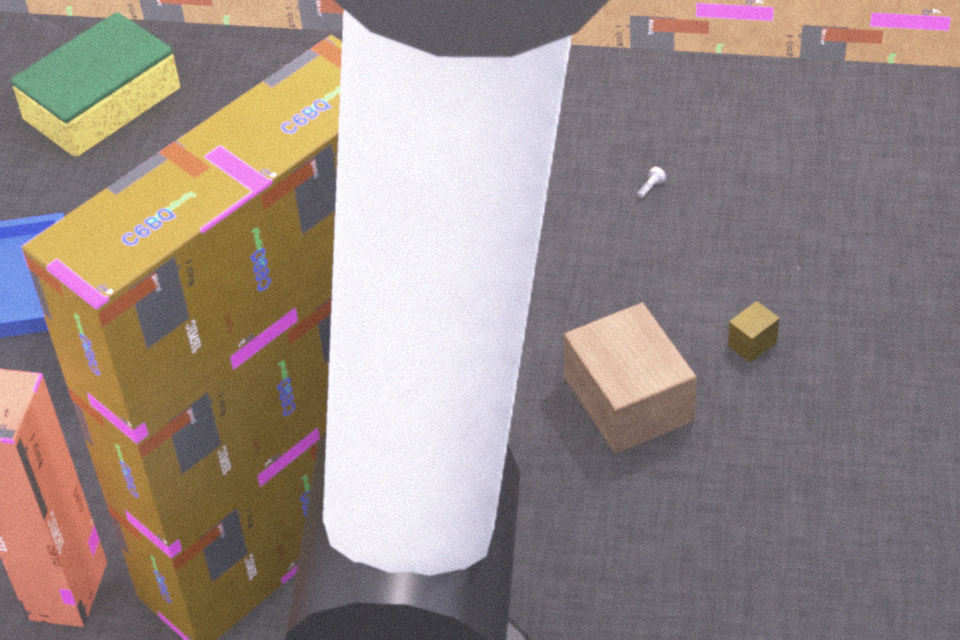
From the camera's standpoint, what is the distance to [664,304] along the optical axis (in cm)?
128.5

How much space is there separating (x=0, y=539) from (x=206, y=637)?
13.1 centimetres

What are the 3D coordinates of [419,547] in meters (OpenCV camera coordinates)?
(-0.027, 0.103, 0.881)

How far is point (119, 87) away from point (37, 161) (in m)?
0.080

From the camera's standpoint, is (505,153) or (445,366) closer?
(505,153)

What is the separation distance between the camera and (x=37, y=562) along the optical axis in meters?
1.096

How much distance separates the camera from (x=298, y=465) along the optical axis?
3.607 feet

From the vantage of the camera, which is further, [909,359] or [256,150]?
[909,359]

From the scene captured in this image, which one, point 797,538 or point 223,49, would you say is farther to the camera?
point 223,49

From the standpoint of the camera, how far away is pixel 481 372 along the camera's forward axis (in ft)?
2.608

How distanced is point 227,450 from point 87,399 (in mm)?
85

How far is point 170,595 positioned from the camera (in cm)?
109.9

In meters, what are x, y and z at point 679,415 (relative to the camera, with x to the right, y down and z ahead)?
(0.124, 0.059, 1.208)

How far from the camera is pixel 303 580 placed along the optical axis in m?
0.923

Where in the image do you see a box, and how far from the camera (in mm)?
(207, 343), 976 mm

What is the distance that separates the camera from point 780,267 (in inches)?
51.24

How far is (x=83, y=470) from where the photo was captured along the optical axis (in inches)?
48.01

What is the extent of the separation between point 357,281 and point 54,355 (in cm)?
56.8

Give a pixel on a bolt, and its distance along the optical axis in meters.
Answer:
[654,178], 1.351 meters
